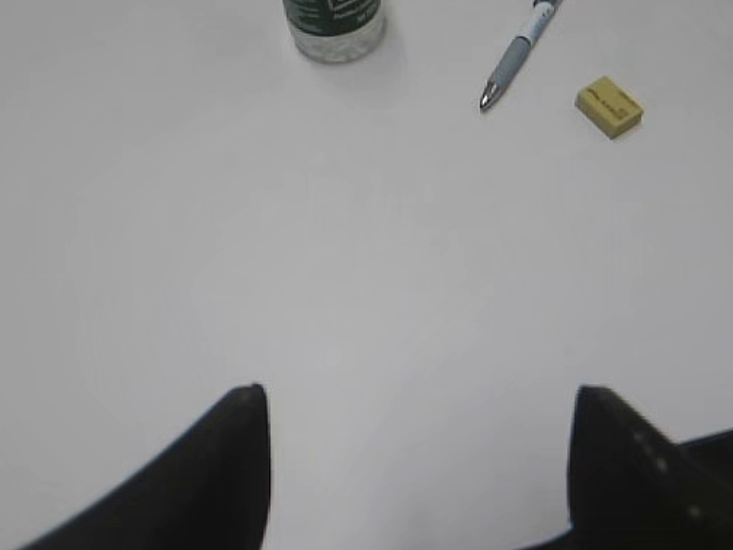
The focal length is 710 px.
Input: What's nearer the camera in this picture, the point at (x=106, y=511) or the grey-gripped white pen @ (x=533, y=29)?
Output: I'd say the point at (x=106, y=511).
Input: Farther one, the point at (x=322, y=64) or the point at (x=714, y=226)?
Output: The point at (x=322, y=64) is farther.
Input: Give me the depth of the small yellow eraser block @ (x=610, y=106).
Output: Close to 15.4 inches.
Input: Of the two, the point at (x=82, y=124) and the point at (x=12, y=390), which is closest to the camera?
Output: The point at (x=12, y=390) is closer.
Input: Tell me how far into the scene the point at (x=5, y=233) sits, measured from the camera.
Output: The camera is 15.8 inches from the point at (x=5, y=233).
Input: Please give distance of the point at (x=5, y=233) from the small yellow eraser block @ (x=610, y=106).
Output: Close to 13.4 inches.
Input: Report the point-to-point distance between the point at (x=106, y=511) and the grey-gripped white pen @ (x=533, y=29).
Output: roughly 15.8 inches
